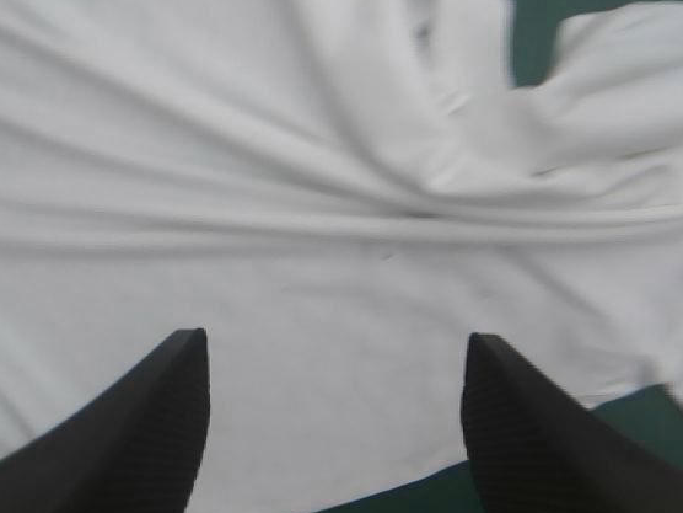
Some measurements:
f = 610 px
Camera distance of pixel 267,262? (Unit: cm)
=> 28.0 centimeters
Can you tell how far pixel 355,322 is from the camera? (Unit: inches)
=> 10.7 inches
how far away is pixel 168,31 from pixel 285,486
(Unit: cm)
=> 21.9 centimeters
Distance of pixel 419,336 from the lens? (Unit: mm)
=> 266 millimeters
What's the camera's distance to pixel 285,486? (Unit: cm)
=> 28.8 centimeters
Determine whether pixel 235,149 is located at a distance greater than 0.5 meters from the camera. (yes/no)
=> No
